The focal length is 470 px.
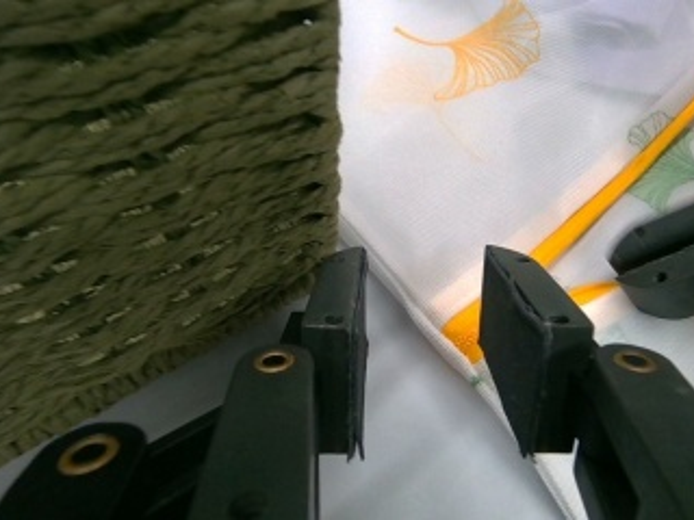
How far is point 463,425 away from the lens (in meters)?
0.12

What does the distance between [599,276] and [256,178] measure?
10.7 centimetres

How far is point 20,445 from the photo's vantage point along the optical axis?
0.11 meters

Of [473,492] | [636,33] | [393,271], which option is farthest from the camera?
[636,33]

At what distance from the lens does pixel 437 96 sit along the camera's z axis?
0.19 meters

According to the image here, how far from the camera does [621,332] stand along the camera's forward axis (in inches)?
4.89

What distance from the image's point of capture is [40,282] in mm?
82

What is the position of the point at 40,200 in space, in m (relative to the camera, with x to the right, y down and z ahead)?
(-0.045, -0.009, 0.071)

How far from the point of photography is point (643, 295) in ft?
0.42

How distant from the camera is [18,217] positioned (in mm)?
71

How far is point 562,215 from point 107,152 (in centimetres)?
13.9

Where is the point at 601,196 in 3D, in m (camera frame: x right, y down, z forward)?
(0.091, -0.023, 0.161)

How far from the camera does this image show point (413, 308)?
13.7 centimetres

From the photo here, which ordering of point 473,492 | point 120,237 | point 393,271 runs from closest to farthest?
1. point 120,237
2. point 473,492
3. point 393,271

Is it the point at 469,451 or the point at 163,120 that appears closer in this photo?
the point at 163,120

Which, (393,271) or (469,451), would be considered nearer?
(469,451)

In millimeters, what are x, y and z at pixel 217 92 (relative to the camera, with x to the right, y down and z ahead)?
(-20, -26, 75)

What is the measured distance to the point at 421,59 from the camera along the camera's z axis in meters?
0.20

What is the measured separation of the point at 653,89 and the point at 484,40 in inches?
2.90

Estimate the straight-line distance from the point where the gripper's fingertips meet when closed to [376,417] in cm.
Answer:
3.6

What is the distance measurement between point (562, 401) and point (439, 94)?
0.490 feet

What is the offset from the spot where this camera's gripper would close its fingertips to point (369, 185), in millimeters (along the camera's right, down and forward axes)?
(-9, -33, 50)

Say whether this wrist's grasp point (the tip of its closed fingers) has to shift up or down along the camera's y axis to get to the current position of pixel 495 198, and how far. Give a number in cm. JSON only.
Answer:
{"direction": "up", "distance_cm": 2.9}

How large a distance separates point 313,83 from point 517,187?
10.6cm

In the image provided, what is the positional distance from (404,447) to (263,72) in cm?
9.3

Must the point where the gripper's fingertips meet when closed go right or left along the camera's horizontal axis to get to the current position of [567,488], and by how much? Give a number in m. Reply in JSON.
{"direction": "right", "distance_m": 0.034}

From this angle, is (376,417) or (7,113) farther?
(376,417)
